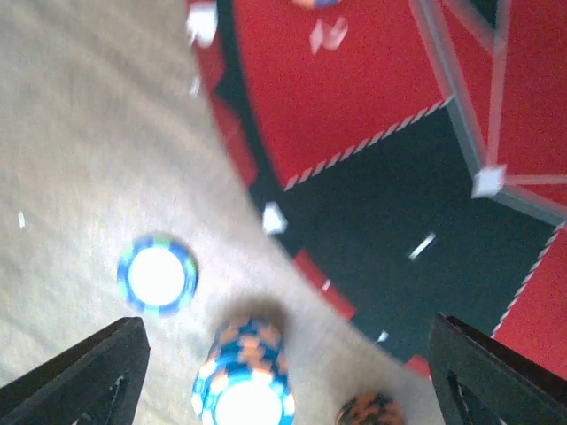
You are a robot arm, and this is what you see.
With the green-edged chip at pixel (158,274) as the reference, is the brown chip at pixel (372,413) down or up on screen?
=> down
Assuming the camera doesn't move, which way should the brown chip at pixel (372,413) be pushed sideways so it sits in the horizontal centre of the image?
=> left
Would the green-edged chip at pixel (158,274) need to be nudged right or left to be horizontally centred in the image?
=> right
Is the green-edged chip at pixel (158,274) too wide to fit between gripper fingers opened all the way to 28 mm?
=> yes
